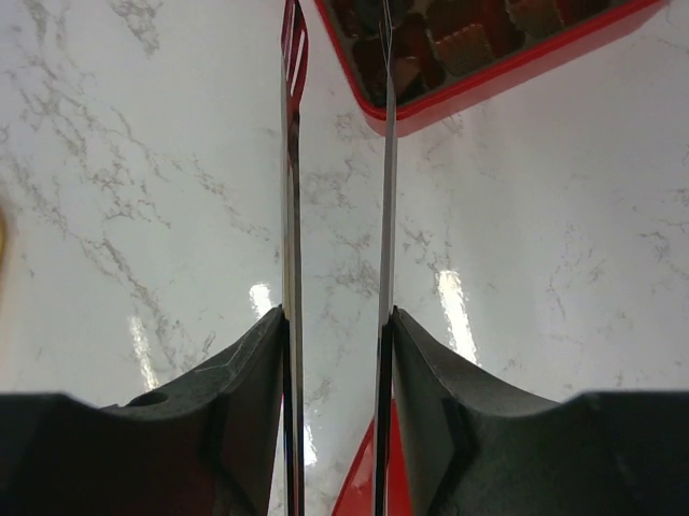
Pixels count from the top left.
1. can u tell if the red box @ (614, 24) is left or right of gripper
right
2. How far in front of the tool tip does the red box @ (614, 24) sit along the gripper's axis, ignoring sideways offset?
5.6 inches
